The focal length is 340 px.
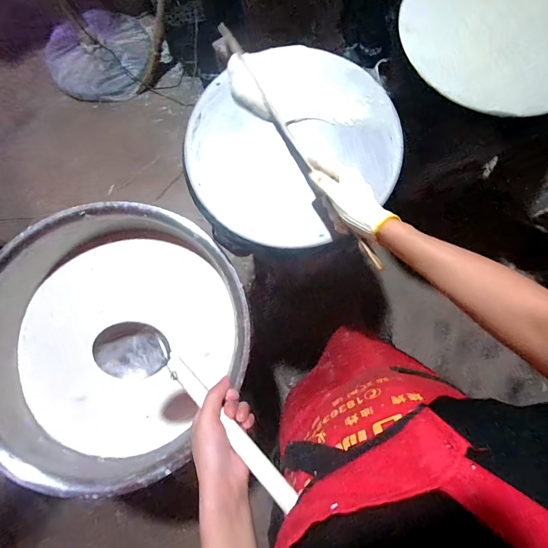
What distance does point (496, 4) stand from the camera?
60.0 cm

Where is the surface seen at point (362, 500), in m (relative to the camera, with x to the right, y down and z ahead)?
(0.060, 0.147, 0.241)

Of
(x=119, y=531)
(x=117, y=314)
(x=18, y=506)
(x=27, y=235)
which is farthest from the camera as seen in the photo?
(x=119, y=531)

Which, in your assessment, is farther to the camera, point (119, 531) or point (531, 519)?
point (119, 531)

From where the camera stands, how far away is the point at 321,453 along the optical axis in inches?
16.08

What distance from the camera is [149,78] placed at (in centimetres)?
144.2

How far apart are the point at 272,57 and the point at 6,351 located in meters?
0.766

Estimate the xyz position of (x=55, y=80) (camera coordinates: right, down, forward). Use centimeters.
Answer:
(-94.4, -84.6, 144.9)

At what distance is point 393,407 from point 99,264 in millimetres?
663

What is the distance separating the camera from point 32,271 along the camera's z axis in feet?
2.419

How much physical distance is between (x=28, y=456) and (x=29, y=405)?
9.1 centimetres

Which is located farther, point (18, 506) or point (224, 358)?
point (18, 506)

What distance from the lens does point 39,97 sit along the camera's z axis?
1.479 metres

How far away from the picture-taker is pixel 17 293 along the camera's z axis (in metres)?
0.731

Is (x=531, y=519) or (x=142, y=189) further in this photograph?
(x=142, y=189)

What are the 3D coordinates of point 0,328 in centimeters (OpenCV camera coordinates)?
(-52.8, 9.8, 71.5)

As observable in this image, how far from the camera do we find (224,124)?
0.582 metres

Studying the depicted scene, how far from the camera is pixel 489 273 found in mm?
355

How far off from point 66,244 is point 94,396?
0.314 meters

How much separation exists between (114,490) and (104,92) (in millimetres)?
1468

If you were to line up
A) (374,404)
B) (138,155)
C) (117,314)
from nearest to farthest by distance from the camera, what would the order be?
(374,404) < (117,314) < (138,155)

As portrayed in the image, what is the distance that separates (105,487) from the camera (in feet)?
2.158

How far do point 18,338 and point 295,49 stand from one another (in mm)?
792
